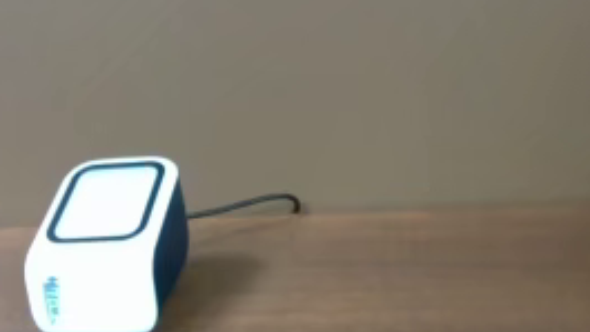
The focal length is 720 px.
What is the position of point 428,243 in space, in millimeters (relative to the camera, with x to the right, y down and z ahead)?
(106, 61, 560)

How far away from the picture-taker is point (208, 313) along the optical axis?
0.50 m

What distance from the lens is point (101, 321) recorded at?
48.2cm

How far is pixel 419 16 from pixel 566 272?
0.23 metres

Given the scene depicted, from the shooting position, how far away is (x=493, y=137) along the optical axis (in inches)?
23.47

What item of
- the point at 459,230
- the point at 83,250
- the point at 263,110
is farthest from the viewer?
the point at 263,110

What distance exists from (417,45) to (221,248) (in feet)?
0.75

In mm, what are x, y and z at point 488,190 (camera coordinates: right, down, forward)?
(168, 21, 613)

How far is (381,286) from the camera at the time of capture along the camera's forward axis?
50.9cm

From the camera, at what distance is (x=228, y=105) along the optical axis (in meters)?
0.63

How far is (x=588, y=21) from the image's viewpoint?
550 millimetres

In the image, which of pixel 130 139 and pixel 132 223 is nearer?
pixel 132 223

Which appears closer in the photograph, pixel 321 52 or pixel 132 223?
pixel 132 223

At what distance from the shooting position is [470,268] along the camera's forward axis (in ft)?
1.70

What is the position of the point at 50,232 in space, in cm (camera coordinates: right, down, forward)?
(-16.4, 4.6, 50.1)

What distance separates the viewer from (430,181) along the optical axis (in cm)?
62.0

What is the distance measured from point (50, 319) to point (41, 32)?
26.1cm

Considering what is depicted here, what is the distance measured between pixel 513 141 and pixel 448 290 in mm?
167

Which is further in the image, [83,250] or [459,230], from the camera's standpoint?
[459,230]

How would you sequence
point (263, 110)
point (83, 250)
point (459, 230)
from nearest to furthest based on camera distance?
point (83, 250), point (459, 230), point (263, 110)

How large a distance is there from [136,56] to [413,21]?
9.10 inches

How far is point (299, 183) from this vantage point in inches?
25.26

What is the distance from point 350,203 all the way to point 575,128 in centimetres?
20.1
